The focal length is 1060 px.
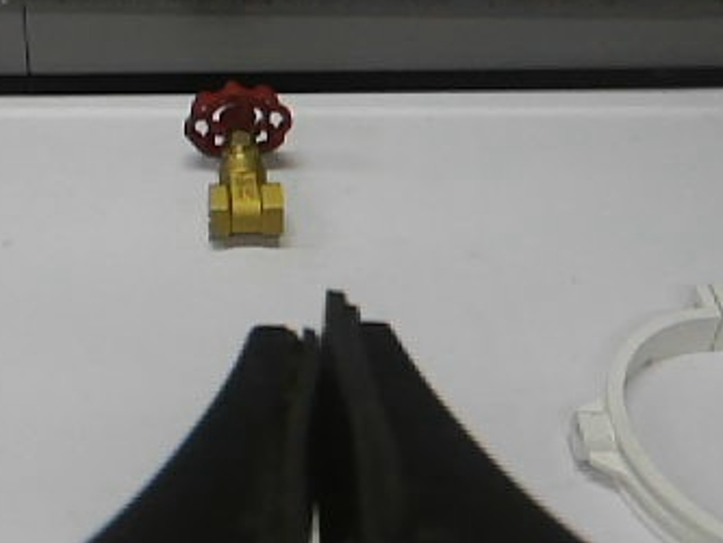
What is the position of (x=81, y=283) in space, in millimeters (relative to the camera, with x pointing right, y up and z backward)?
(-120, -5, -457)

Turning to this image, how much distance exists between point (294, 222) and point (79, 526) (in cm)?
18.0

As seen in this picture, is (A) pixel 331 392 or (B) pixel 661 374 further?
(B) pixel 661 374

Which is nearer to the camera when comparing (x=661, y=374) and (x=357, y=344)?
(x=357, y=344)

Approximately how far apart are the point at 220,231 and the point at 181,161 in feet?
0.214

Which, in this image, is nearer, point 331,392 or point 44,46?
point 331,392

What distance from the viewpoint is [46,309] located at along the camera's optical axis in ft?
1.460

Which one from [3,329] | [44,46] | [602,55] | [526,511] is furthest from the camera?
[602,55]

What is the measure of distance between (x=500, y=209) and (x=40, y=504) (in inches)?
10.03

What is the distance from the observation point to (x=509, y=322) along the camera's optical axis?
0.466m

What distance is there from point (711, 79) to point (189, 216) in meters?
0.324

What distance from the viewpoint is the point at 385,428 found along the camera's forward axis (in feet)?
0.319

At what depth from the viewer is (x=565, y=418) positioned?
1.413 ft

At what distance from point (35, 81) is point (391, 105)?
0.193 meters

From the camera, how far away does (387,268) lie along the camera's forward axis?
19.03 inches

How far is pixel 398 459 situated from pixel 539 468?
0.331m

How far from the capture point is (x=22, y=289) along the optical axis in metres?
0.452

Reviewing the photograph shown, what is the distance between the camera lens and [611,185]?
21.39 inches

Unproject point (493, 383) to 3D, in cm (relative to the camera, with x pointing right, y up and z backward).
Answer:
(5.3, -4.4, -44.0)

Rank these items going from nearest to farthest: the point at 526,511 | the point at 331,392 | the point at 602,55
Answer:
the point at 526,511 → the point at 331,392 → the point at 602,55

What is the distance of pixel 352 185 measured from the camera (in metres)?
0.525

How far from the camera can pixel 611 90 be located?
61.7cm

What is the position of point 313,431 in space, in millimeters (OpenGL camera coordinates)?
(-5, -16, -107)
